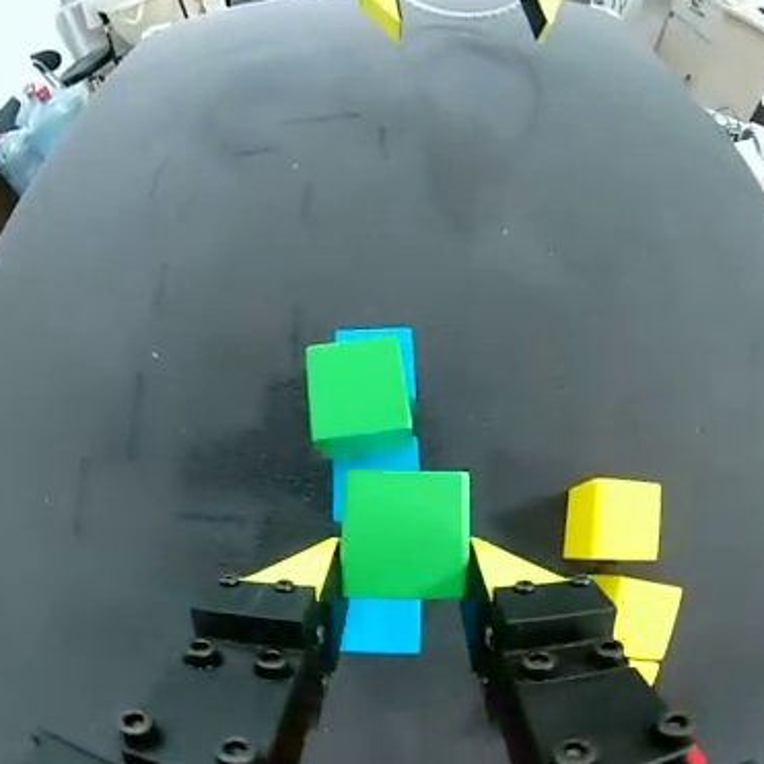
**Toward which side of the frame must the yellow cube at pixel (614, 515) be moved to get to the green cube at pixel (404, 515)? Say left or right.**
left

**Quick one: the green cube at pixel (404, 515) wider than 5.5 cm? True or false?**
False

